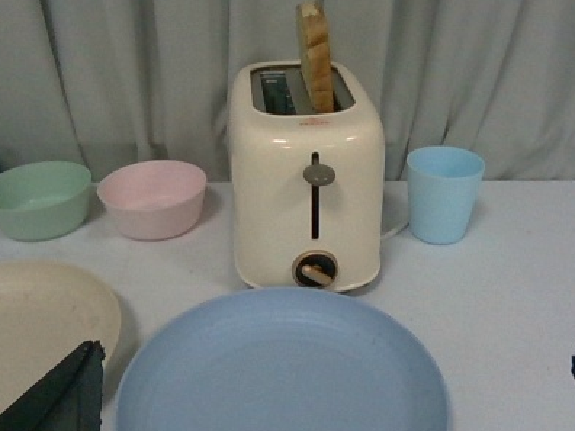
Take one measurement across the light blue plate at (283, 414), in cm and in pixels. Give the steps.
Physical size ~ 21.8 cm
Edge pixels: (115, 420), (447, 420)
Size in pixels = 447 - 115 = 332 px
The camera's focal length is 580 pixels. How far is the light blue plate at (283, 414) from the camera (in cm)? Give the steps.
Depth = focal length * physical size / size in pixels = 580 * 21.8 / 332 = 38.1 cm
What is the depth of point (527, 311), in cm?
50.5
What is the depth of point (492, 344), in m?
0.470
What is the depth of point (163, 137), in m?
0.689
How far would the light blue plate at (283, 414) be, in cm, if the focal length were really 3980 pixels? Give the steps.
Depth = focal length * physical size / size in pixels = 3980 * 21.8 / 332 = 261.3 cm
